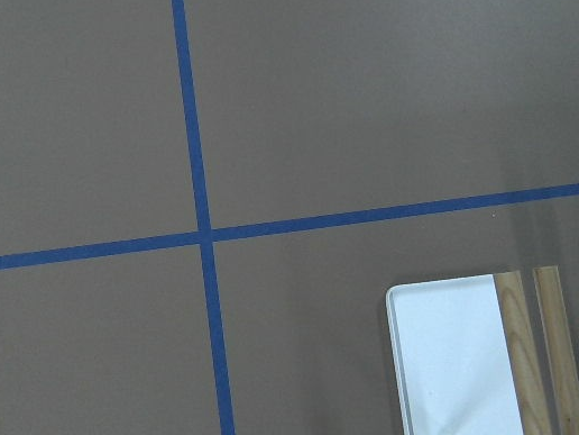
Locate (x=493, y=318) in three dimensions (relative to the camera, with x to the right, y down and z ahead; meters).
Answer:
(0.167, 0.083, 0.430)

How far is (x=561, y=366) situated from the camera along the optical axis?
32.2cm

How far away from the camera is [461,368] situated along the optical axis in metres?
0.42

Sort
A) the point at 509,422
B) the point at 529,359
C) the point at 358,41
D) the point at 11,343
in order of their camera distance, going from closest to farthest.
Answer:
the point at 529,359, the point at 11,343, the point at 509,422, the point at 358,41

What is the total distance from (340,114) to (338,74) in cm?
3.6

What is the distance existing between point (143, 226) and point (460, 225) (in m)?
0.26

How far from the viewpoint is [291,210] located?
1.396 feet

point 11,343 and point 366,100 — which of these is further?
point 366,100

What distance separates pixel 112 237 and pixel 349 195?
192 millimetres

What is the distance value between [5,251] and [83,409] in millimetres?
131

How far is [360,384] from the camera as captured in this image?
1.344 ft

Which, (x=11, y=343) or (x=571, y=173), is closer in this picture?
(x=11, y=343)

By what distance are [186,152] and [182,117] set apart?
0.03m

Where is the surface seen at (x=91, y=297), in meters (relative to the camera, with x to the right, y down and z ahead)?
(-0.149, 0.060, 0.395)

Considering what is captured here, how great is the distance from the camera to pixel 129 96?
16.68 inches

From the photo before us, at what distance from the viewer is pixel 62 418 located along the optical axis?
37.9 cm

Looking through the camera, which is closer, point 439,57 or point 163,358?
point 163,358

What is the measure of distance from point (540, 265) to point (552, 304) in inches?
5.09

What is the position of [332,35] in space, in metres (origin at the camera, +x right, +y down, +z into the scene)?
(0.038, -0.160, 0.456)

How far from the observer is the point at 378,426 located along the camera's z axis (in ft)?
1.33

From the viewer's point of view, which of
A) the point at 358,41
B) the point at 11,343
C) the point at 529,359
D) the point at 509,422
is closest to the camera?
the point at 529,359

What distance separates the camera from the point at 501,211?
0.45 m

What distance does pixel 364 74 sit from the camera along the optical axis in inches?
17.86
